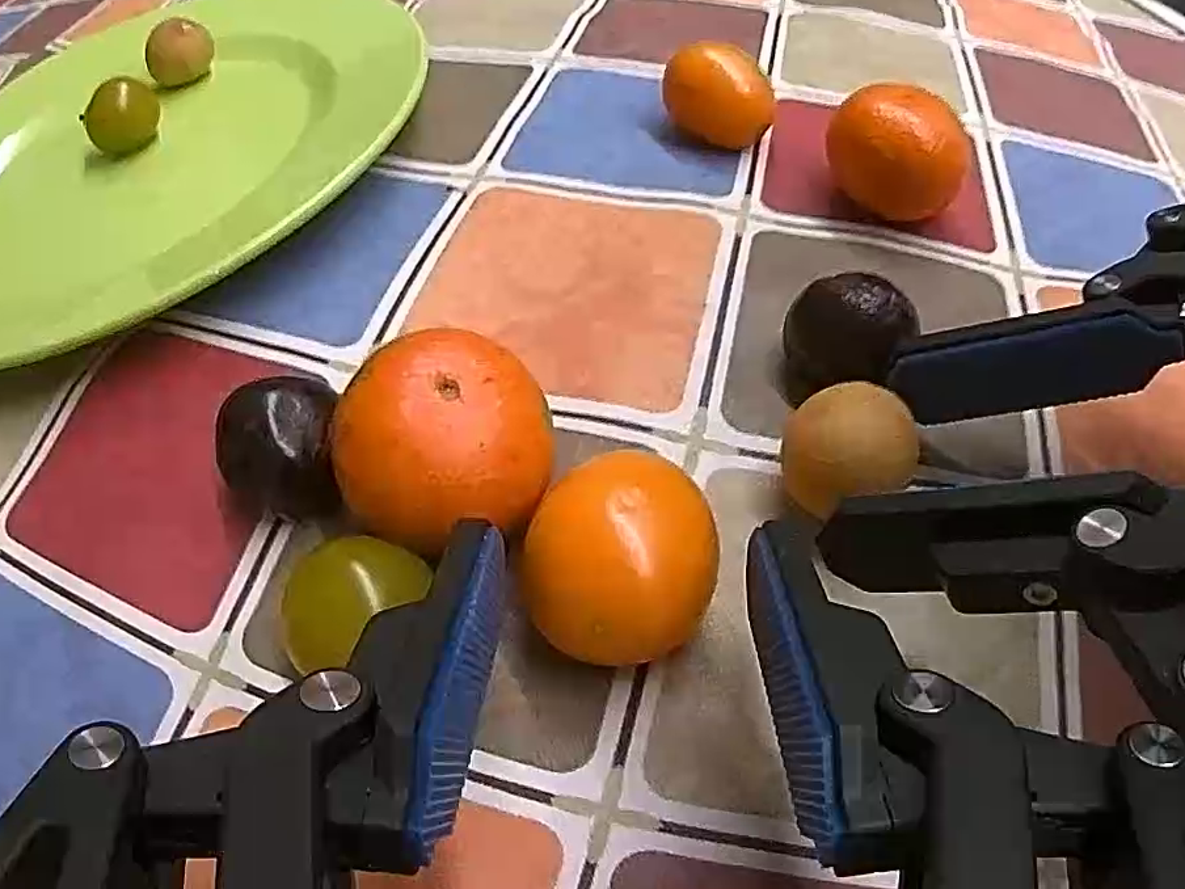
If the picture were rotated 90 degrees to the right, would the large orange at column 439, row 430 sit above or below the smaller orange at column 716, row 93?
above
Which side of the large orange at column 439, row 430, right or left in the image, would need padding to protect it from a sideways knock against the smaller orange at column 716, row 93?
right
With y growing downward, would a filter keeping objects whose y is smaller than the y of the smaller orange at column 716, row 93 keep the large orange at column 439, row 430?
no
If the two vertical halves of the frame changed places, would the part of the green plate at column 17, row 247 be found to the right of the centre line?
yes
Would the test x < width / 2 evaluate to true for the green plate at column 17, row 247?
yes
